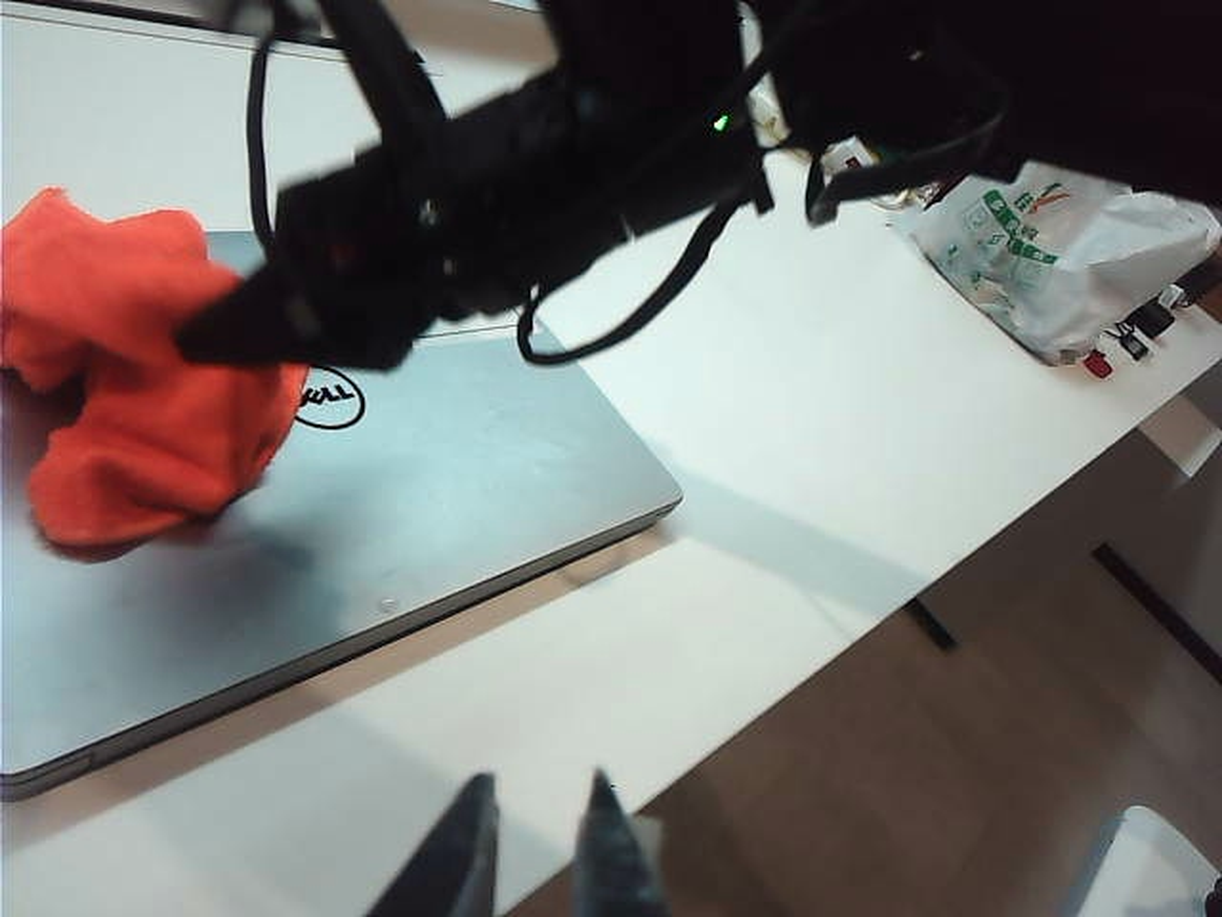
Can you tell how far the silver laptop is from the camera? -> 39.8cm
